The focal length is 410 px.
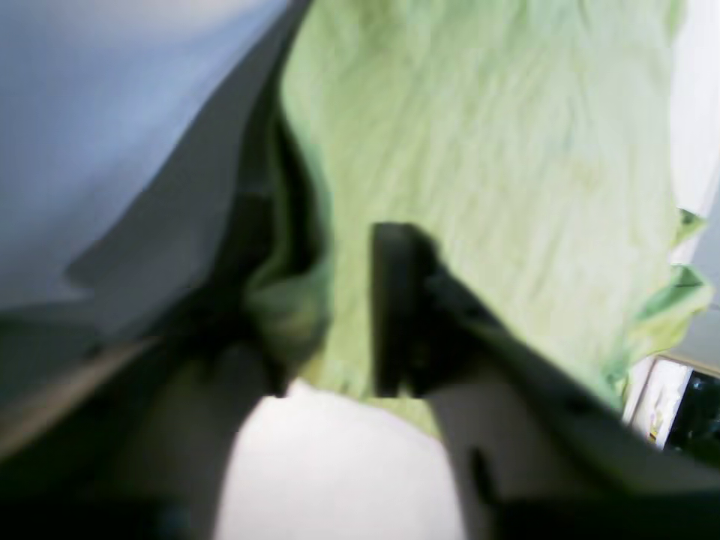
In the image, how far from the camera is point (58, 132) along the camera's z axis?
8.6 cm

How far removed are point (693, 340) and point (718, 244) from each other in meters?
0.15

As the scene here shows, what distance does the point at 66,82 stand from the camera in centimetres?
8.4

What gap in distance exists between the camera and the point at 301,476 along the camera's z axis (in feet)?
0.51

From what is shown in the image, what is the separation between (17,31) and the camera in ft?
0.25

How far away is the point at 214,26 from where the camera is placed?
103 mm

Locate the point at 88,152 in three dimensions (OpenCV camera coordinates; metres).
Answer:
(-0.063, -0.027, 0.092)

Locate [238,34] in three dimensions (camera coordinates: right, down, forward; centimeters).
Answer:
(-3.3, -6.3, 10.8)

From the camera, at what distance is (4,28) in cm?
7.4

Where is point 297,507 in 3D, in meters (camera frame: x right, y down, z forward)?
(-0.025, 0.094, 0.159)

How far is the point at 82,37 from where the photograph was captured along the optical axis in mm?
83

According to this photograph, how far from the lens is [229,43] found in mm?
107

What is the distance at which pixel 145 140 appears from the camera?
100 millimetres

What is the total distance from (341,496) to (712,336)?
2.310 ft
